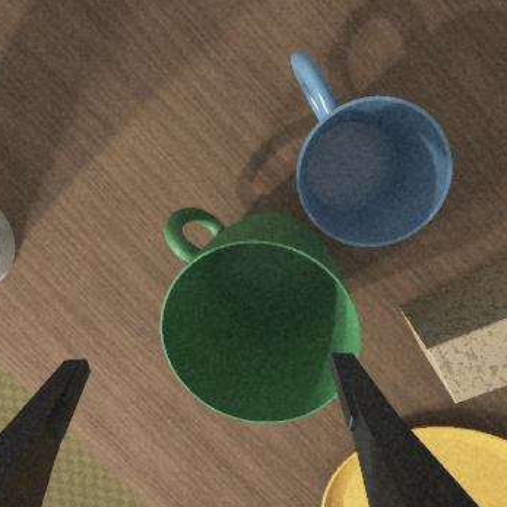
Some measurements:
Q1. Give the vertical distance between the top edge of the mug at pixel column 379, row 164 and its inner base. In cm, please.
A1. 7.1 centimetres

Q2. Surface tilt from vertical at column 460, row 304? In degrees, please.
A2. 0 deg

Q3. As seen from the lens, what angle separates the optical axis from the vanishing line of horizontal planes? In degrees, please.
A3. 72 deg

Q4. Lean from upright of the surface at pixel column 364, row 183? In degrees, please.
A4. 90 deg

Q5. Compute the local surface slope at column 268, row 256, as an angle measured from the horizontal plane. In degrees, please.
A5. 0 deg

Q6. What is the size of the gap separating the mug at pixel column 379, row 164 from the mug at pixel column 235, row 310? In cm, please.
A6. 0.7 centimetres

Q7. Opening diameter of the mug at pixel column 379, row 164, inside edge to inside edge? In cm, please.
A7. 7.5 centimetres

